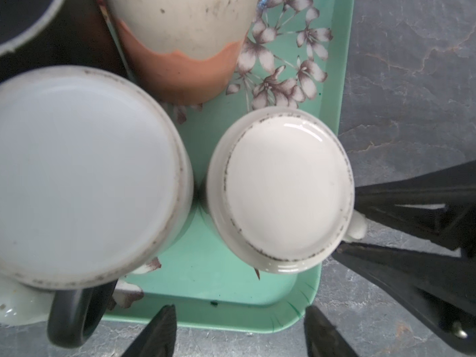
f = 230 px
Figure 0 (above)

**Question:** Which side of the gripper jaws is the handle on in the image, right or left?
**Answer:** left

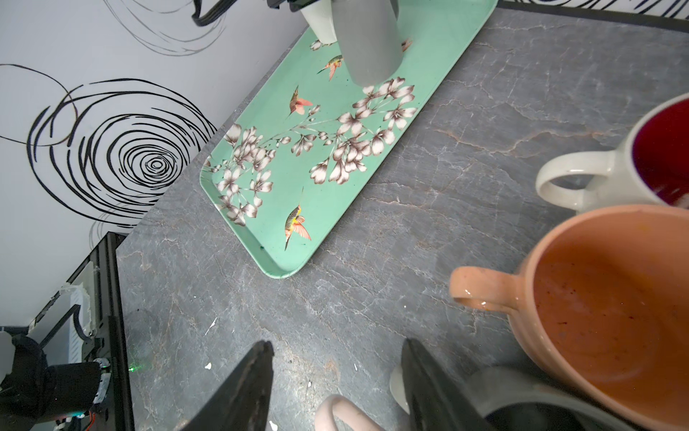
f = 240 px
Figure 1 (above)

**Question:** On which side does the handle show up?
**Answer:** right

